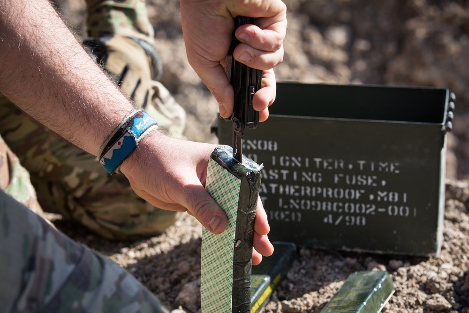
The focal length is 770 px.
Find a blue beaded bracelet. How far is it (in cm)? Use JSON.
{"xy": [125, 141], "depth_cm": 75.2}
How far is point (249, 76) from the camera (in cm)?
69.7
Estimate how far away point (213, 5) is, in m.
0.681
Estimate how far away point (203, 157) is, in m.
0.767
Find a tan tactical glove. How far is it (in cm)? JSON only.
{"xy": [127, 64], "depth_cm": 105.5}
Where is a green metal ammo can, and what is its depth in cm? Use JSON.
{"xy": [353, 165], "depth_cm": 92.6}
